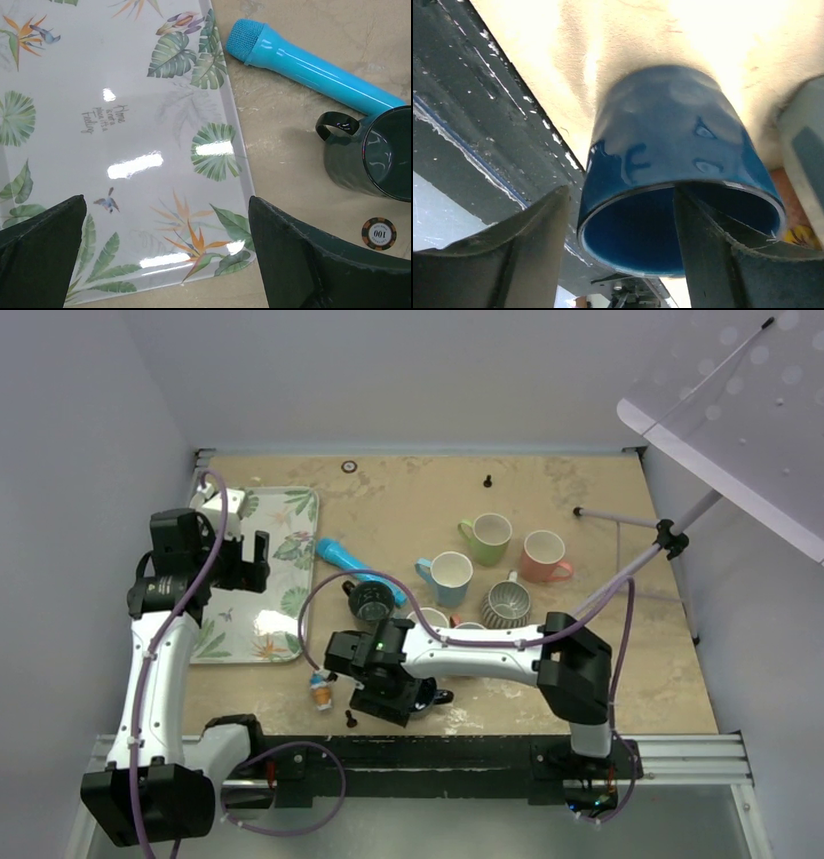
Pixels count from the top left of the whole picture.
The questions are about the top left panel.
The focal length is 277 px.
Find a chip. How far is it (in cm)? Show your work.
Position in the image: (379, 233)
Opposite edges: (361, 233), (396, 233)
Span in the image = 396 − 361 = 35 px
True span ≈ 4.2 cm
Depth = focal length × true span / span in the image = 277 × 4.2 / 35 = 33.2 cm
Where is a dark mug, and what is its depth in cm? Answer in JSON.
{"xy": [393, 154], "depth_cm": 32.2}
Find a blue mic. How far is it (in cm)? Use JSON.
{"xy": [310, 68], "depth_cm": 31.0}
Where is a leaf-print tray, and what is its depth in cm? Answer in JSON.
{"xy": [97, 128], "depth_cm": 34.1}
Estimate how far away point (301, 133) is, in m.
0.34
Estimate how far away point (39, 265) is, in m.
0.10
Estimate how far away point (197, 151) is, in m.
0.34
